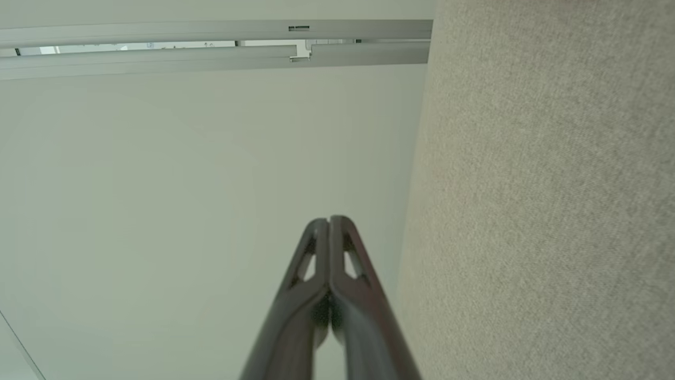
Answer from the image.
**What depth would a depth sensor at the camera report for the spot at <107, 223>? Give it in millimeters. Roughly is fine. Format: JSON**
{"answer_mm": 805}

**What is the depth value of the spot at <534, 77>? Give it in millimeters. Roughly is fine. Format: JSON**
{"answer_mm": 206}

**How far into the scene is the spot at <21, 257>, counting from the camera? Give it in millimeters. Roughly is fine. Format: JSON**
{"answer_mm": 822}

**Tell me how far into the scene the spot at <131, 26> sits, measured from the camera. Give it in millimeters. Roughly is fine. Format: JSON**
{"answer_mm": 627}

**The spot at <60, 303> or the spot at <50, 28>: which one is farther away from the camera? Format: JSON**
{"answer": "spot at <60, 303>"}

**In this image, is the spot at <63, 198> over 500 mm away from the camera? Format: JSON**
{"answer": true}

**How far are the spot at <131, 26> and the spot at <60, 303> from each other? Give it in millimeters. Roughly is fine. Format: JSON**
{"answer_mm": 698}

